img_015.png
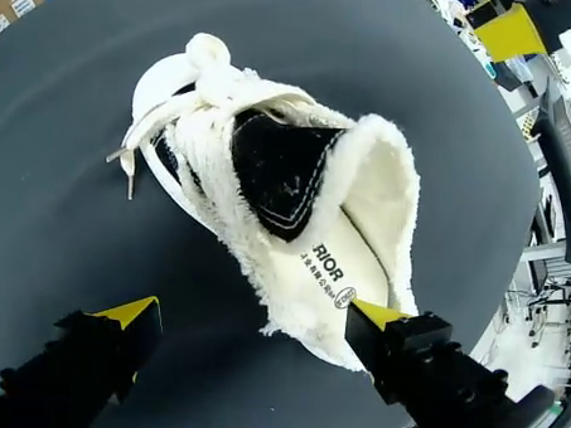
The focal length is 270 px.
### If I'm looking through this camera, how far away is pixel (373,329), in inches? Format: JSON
{"answer_in": 3.1}

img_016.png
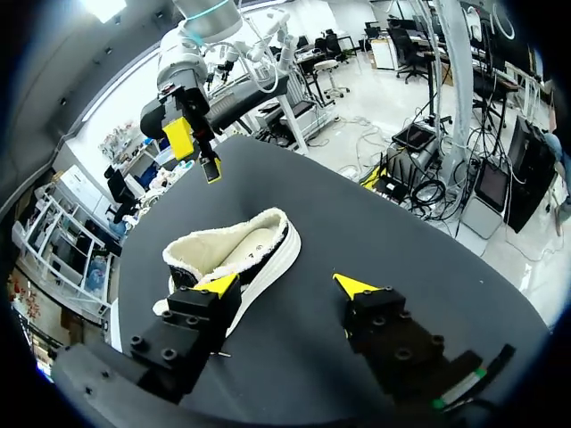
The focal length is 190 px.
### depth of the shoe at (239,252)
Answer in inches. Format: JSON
{"answer_in": 10.4}

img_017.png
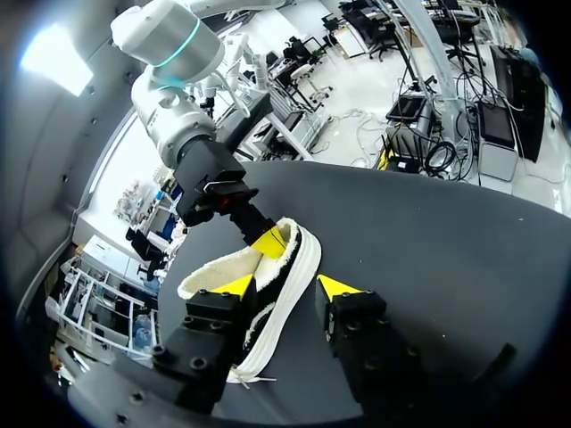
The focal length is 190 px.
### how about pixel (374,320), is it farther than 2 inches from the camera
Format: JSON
{"answer": true}

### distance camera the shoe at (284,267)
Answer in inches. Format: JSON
{"answer_in": 7.9}

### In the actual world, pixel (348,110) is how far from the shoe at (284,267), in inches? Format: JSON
{"answer_in": 83.5}

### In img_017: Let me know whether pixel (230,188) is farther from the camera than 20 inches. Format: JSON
{"answer": false}

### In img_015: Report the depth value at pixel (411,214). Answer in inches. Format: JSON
{"answer_in": 4.5}

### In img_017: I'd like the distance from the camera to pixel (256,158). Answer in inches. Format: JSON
{"answer_in": 88.6}

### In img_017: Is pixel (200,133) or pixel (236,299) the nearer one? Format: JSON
{"answer": "pixel (236,299)"}

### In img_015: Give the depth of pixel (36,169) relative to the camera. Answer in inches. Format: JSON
{"answer_in": 5.7}

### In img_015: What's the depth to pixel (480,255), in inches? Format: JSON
{"answer_in": 9.8}

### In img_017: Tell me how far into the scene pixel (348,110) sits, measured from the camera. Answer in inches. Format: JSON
{"answer_in": 71.7}

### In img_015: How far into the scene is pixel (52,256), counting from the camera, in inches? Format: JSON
{"answer_in": 5.5}

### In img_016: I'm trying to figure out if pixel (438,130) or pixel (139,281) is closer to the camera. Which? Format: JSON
{"answer": "pixel (139,281)"}

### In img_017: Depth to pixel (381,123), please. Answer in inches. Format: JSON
{"answer_in": 54.5}

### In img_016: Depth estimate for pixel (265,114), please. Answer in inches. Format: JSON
{"answer_in": 77.3}

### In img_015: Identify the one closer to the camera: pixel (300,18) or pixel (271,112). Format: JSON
{"answer": "pixel (271,112)"}

